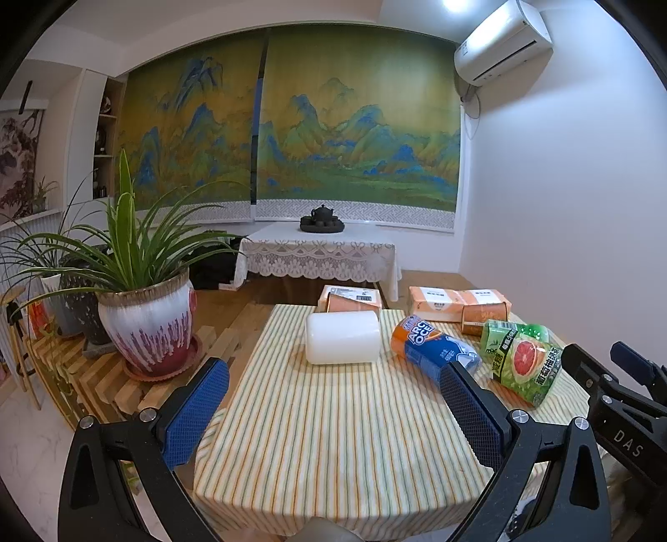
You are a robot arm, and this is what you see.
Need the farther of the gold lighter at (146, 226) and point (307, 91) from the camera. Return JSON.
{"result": null}
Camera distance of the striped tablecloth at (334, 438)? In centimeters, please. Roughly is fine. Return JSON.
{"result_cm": 24}
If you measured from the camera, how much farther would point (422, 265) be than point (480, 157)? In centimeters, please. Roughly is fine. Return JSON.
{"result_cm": 46}
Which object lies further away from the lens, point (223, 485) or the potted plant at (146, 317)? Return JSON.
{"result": "potted plant at (146, 317)"}
